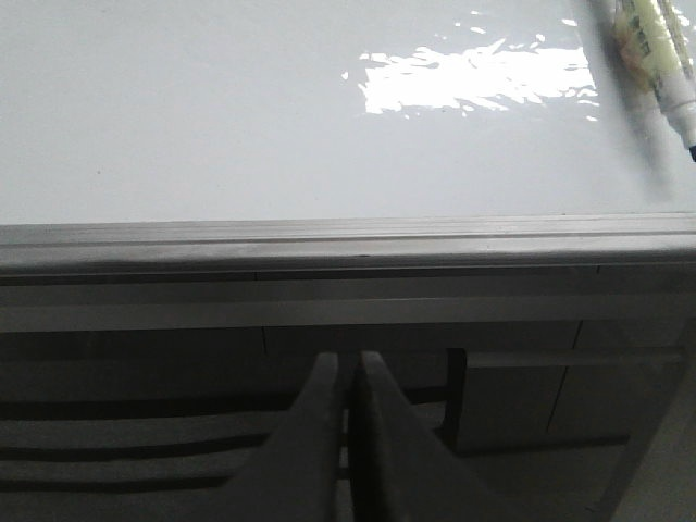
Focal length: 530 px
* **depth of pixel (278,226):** 23.8 cm
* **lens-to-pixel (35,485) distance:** 40.5 cm
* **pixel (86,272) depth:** 23.2 cm
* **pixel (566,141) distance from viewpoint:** 24.8 cm
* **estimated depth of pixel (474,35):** 25.7 cm
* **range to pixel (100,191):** 24.3 cm
